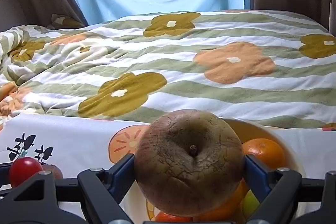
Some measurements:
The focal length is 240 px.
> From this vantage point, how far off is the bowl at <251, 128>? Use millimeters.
292mm
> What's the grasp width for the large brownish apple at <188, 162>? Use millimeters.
57mm
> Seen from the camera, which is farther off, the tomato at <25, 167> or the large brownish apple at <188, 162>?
The tomato
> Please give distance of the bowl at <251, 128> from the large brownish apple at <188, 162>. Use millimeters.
196mm
